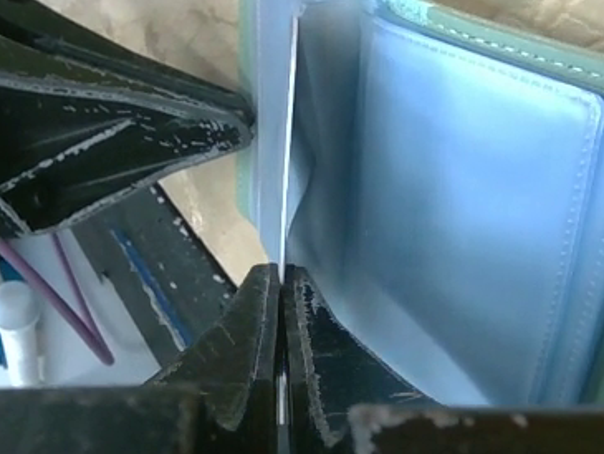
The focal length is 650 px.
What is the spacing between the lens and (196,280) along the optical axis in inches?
11.98

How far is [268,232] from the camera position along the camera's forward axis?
219mm

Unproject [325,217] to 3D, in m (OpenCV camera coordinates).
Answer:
(0.006, -0.002, 0.164)

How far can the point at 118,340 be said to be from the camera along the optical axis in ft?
1.432

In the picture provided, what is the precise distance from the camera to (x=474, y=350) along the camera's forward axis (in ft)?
0.455

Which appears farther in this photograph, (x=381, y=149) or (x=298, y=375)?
(x=381, y=149)

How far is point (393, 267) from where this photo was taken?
15.5cm

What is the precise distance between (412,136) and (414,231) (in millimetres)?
21

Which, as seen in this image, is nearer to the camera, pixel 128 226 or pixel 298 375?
pixel 298 375

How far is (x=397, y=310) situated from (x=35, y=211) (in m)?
0.123

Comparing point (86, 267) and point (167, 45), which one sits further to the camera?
point (86, 267)

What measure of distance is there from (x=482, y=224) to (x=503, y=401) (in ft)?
0.128

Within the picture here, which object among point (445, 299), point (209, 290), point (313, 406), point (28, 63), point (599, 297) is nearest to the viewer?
point (313, 406)

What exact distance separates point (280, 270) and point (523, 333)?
50mm

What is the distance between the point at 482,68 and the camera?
0.116m

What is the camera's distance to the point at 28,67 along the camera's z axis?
0.175m

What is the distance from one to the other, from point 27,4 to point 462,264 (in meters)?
0.147

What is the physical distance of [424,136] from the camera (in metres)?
0.133

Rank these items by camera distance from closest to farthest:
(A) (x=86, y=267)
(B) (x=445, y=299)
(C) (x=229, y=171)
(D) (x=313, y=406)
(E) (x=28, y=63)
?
(D) (x=313, y=406) → (B) (x=445, y=299) → (E) (x=28, y=63) → (C) (x=229, y=171) → (A) (x=86, y=267)

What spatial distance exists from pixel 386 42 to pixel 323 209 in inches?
1.79

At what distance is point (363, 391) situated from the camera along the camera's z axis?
0.263 feet

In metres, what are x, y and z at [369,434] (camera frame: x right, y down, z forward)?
(0.003, 0.010, 0.033)

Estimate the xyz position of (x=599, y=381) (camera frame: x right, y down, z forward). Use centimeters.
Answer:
(5.2, 2.7, 11.5)
